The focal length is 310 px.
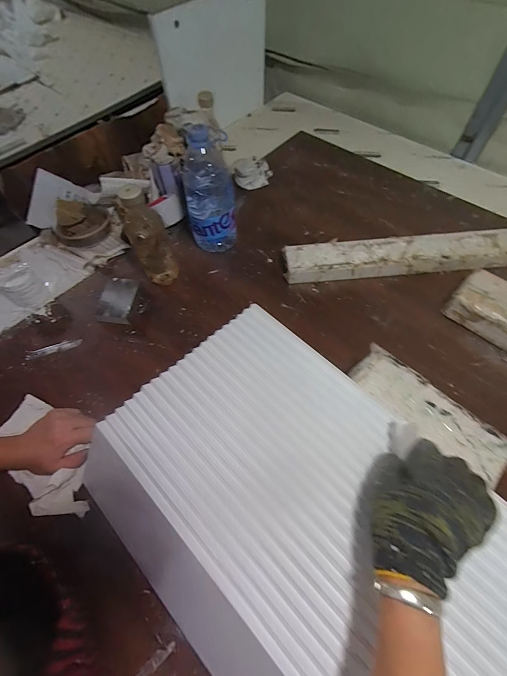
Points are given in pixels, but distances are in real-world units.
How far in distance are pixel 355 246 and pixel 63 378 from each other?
69.1cm

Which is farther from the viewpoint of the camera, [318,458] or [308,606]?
[318,458]

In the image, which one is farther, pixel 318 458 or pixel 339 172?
pixel 339 172

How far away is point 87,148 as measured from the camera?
0.979m

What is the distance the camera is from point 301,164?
0.973m

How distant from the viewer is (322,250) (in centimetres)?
70.3

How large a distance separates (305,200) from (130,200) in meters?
0.517

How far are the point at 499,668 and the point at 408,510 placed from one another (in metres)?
0.178

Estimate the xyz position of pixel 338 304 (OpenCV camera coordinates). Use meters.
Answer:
(0.184, -0.073, 0.669)

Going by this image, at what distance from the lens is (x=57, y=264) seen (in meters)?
0.834

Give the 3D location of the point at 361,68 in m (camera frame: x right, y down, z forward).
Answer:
(0.429, -1.073, 1.233)

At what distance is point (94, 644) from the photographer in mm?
390

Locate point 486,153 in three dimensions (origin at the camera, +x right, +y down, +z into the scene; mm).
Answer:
(699, -554, 927)

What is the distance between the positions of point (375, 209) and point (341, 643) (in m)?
0.868

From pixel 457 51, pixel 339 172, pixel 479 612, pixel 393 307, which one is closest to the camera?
pixel 479 612

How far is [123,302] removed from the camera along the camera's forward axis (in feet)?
2.237

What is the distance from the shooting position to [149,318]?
682 millimetres

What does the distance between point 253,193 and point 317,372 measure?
67.0cm

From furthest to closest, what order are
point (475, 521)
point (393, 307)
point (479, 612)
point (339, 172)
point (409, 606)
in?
point (339, 172) → point (393, 307) → point (479, 612) → point (475, 521) → point (409, 606)

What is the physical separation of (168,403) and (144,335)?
0.841ft

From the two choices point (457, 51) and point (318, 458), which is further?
point (457, 51)

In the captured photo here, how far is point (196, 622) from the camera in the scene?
1.351 ft

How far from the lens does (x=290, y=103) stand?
1232 mm
